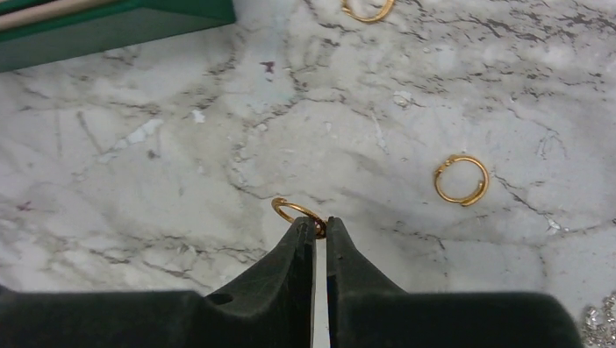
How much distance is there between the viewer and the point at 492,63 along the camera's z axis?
14.3 centimetres

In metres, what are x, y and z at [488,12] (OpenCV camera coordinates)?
(0.068, -0.061, 0.139)

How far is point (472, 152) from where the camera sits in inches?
6.06

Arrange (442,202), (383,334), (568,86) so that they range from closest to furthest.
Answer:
1. (383,334)
2. (568,86)
3. (442,202)

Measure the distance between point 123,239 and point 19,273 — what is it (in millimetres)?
108

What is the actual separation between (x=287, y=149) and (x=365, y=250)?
6.1 centimetres

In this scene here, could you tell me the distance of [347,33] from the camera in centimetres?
15.9

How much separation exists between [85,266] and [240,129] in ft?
0.506

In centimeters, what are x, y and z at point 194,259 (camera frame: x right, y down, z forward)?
(-6.5, 4.9, 22.2)

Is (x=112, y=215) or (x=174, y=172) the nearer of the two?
(x=174, y=172)

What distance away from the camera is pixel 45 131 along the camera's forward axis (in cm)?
23.4

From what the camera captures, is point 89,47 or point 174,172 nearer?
point 89,47

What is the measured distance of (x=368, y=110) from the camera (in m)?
0.164

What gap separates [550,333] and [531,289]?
0.516ft

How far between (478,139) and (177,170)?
0.495 ft

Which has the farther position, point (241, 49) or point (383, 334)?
point (241, 49)

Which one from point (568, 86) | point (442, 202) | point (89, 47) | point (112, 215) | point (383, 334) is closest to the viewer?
point (383, 334)

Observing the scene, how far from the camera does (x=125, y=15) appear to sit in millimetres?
131

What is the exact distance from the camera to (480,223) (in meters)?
0.160

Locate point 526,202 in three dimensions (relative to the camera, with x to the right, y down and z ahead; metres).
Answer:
(0.091, 0.012, 0.151)

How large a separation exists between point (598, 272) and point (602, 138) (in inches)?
2.23

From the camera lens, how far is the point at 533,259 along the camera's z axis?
15.7 centimetres

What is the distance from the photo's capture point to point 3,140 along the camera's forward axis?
0.815 feet
